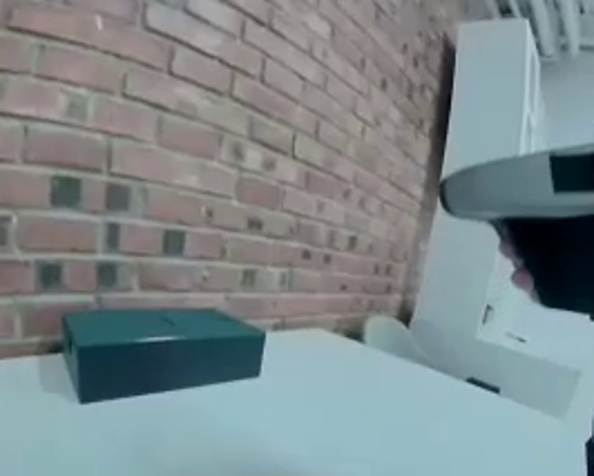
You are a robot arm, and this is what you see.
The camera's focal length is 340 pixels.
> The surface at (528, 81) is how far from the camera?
117.5 cm
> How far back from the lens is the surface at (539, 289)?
18.2 cm
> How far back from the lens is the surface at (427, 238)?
145.7 cm
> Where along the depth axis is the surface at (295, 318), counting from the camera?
85.3 cm
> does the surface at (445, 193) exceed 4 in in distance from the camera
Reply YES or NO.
YES
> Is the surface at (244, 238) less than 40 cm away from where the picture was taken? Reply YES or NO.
NO
